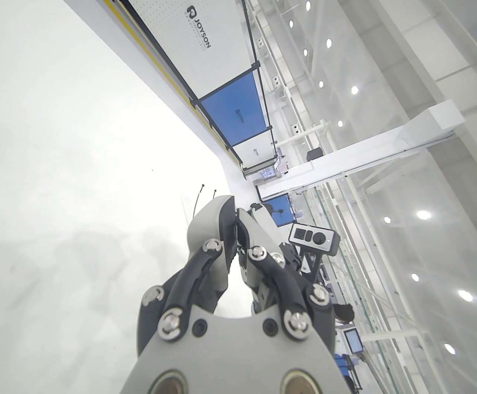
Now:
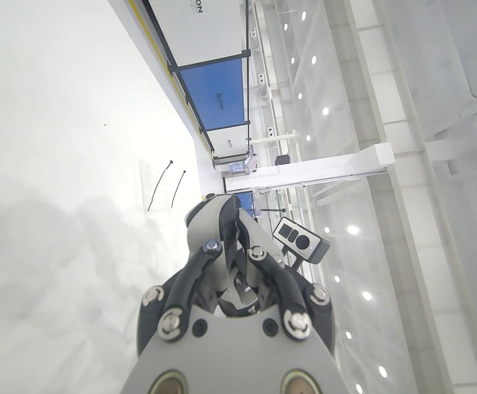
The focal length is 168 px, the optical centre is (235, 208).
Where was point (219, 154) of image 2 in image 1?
[247, 164]
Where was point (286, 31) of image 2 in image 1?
[292, 28]
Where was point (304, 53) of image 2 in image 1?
[316, 41]
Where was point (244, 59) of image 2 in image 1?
[255, 71]
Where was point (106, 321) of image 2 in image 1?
hidden
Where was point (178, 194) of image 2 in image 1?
hidden
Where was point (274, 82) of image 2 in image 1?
[289, 80]
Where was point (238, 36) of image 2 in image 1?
[245, 52]
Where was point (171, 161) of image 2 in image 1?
[203, 184]
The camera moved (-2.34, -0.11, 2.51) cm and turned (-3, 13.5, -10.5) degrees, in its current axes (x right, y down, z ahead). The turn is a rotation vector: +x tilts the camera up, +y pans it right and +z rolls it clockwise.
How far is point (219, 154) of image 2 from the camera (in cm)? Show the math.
Match in image 1: (247, 164)
Lens distortion: small
Corrected for the turn = (247, 164) rotated by (3, -13.5, 10.5) degrees = (216, 154)
Parallax in x = 216 - 219 = -3 px, too small to triangulate
Depth ~ 401.9 cm
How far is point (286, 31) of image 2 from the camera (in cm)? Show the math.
Match in image 1: (292, 28)
Lens distortion: small
Corrected for the turn = (292, 28) rotated by (3, -13.5, 10.5) degrees = (284, 32)
Parallax in x = 284 - 286 = -2 px, too small to triangulate
Depth ~ 441.0 cm
